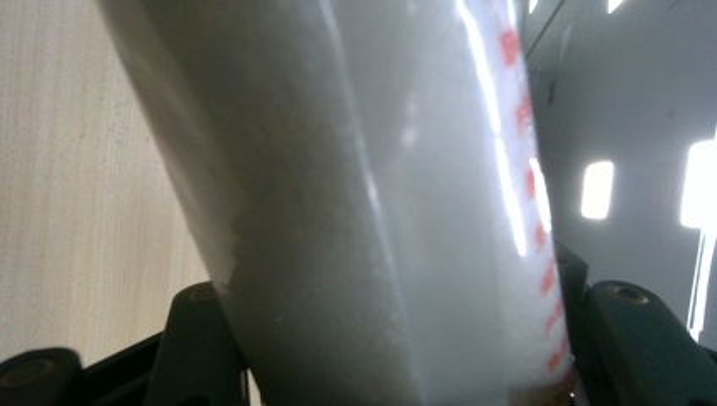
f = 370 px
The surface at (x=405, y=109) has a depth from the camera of 5.1 cm.
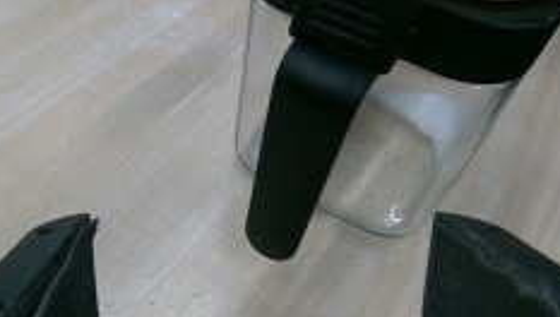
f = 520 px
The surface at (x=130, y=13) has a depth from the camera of 24.4 cm.
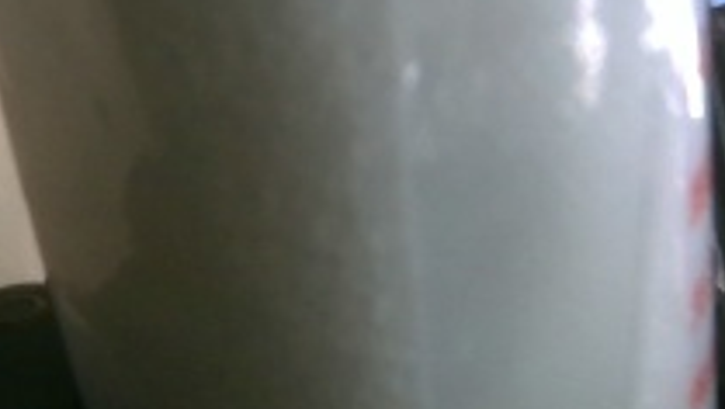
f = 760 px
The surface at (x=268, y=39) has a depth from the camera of 4.6 cm.
